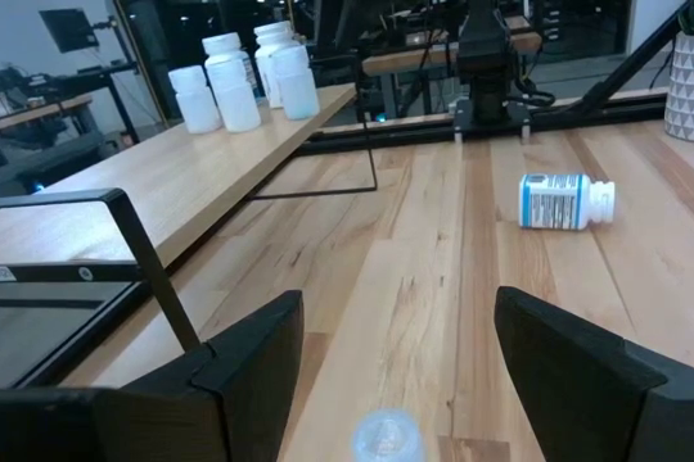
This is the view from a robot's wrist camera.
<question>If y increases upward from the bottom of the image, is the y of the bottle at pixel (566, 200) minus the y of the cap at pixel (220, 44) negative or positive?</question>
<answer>Negative</answer>
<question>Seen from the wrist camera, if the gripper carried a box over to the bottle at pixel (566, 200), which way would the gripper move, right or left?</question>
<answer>Right</answer>
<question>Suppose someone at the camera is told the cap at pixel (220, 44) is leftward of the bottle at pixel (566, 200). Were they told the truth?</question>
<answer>Yes</answer>
